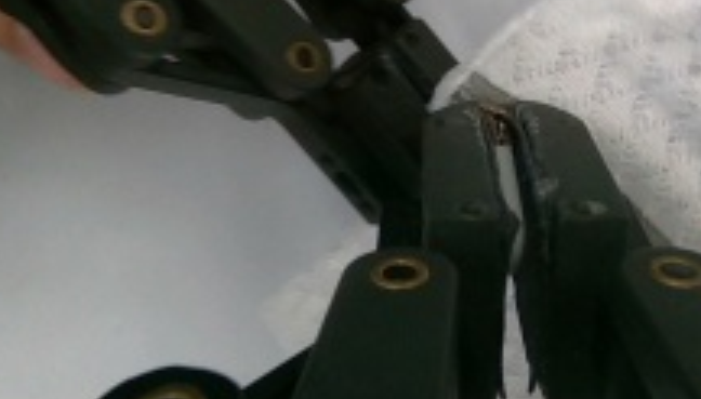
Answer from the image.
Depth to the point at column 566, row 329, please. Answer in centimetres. 7.4 centimetres
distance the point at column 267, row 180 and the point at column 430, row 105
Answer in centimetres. 8.3 centimetres
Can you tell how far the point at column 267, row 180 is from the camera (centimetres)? 18.9 centimetres
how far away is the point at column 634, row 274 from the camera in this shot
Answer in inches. 2.6 inches
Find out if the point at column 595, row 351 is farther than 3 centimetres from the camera yes
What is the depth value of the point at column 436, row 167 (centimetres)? 8.3 centimetres
